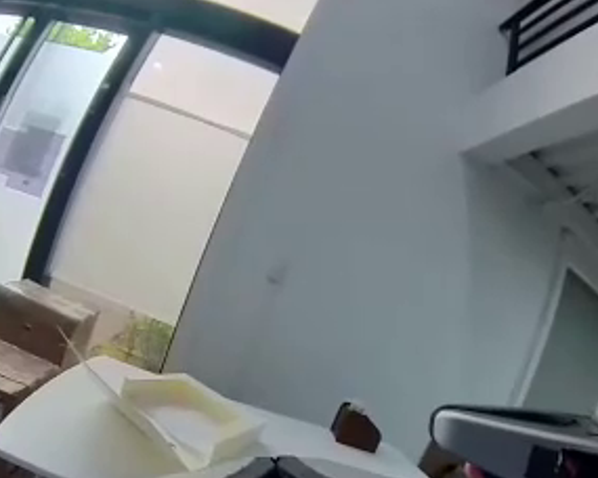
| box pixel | (x=171, y=407) |
